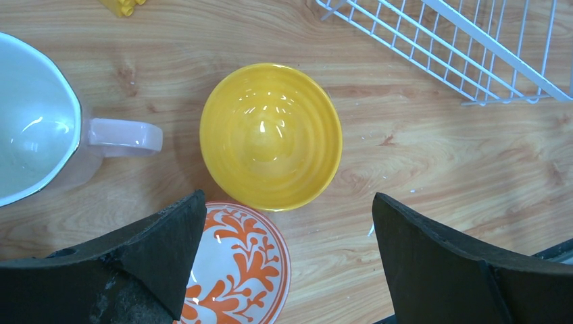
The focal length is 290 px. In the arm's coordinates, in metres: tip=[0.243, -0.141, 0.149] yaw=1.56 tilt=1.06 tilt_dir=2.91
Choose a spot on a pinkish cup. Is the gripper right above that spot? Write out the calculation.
Pinkish cup: at (41, 129)
Going straight down, the gripper lands at: (247, 200)
Gap right in the image ≈ -0.151 m
Gap up in the image ≈ 0.051 m
Image right, in the arm's axes = (cos(yaw), sin(yaw)) = (cos(1.56), sin(1.56)) = (0.011, 1.000)
Image up, in the arm's axes = (-sin(yaw), cos(yaw)) = (-1.000, 0.011)
Move = gap right * image right + gap up * image up = -0.151 * (0.011, 1.000) + 0.051 * (-1.000, 0.011) = (-0.053, -0.150) m
New position = tip + move = (0.243, -0.141) + (-0.053, -0.150) = (0.190, -0.291) m
Length of the move = sqrt((-0.053)^2 + (-0.150)^2) = 0.159 m
Lined up (within 0.02 m)? 0.159 >= 0.02, so no
